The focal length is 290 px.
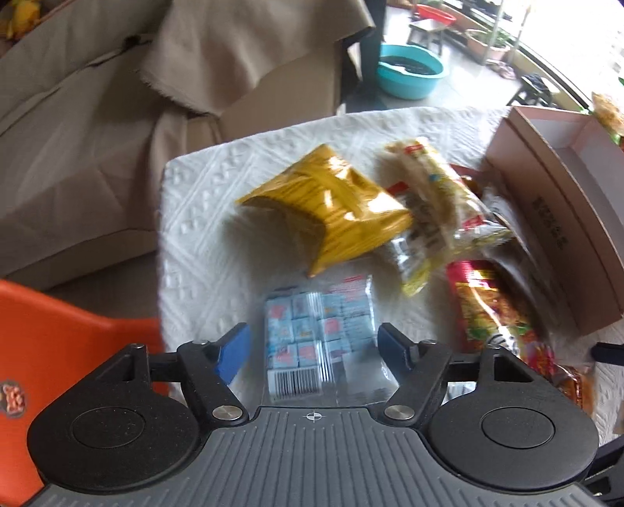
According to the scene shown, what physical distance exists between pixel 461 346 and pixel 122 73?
2.768 ft

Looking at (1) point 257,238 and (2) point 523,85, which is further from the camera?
(2) point 523,85

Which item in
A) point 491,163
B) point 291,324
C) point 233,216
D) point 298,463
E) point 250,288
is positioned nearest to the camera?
point 298,463

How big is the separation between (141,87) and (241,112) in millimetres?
248

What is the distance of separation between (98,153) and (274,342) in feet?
1.649

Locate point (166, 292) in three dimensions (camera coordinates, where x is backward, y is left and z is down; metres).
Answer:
(-0.192, 0.107, 0.025)

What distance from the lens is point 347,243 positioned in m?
0.173

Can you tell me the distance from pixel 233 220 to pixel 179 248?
1.85 inches

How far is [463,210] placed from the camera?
17.2cm

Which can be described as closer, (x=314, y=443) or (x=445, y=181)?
(x=314, y=443)

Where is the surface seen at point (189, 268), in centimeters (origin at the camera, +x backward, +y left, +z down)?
(-20.0, 9.0, 0.8)

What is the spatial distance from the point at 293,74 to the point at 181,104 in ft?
0.622

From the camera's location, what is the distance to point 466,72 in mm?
1361

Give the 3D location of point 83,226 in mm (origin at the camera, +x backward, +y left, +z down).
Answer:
(-510, 523, -72)

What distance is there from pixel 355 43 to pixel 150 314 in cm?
78.4

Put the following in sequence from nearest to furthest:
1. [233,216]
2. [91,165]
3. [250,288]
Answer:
[250,288]
[233,216]
[91,165]

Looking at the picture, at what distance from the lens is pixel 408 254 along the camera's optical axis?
0.185 meters

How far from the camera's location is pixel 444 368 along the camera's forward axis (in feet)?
0.262

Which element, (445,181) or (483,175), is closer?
(445,181)

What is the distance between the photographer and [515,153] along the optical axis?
0.200 m

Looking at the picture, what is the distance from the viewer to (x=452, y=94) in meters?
1.213

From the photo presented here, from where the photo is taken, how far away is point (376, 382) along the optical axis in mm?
151

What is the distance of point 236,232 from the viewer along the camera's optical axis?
21.2 centimetres
